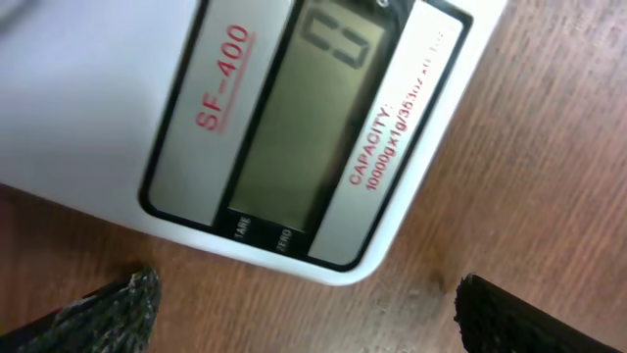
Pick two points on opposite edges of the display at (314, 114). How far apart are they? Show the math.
Real span ≈ 2.1 cm
Edge pixels: (268, 97), (352, 129)
Span in pixels = √((352 - 268)² + (129 - 97)²) = 90 px
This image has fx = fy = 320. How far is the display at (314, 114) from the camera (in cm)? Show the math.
Distance = focal length × real span / span in pixels = 320 × 2.1 / 90 = 7.5 cm
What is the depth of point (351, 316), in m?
0.104
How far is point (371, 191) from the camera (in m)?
0.078
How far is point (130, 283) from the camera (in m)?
0.080
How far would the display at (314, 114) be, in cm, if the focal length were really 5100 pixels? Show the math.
Distance = focal length × real span / span in pixels = 5100 × 2.1 / 90 = 119.0 cm
